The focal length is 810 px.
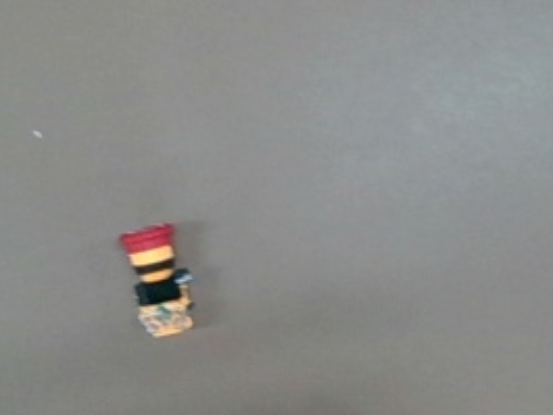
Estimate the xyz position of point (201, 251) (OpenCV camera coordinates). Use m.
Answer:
(-0.054, 0.033, 0.604)

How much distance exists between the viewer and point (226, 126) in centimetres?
60.0

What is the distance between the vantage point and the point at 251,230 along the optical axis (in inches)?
23.60

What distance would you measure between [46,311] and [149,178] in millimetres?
126

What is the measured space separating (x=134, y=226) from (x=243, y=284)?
0.294 feet

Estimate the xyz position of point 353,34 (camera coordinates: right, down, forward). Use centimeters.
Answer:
(5.6, -12.2, 58.8)

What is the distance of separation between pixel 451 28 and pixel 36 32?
0.296 m

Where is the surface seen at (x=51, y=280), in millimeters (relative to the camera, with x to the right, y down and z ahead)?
(-165, 55, 616)

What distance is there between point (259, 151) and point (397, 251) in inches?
4.86

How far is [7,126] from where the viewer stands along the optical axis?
61.7 centimetres

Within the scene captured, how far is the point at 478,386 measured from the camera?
58.3cm

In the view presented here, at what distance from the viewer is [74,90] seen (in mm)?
611

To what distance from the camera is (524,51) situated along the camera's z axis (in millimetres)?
574

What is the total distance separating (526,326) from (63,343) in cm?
34.6

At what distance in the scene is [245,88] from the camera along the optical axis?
598 millimetres

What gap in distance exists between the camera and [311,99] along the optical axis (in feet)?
1.945

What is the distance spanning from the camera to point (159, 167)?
1.988ft

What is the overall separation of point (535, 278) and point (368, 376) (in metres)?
0.144
